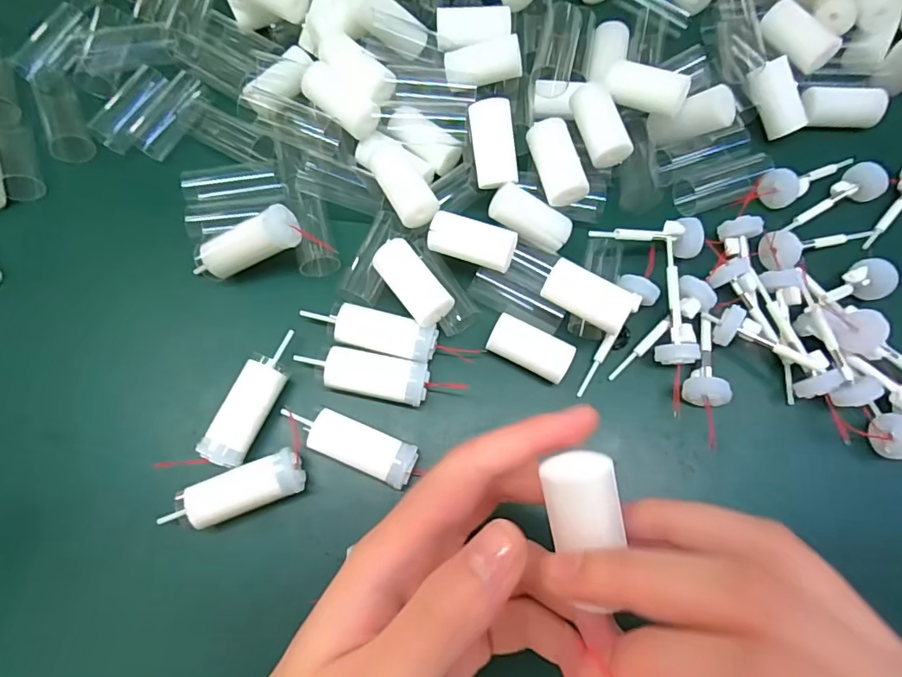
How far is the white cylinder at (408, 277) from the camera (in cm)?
24.9
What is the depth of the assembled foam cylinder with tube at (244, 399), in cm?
24.7
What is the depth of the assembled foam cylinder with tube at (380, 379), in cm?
24.9
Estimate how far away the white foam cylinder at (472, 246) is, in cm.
25.2
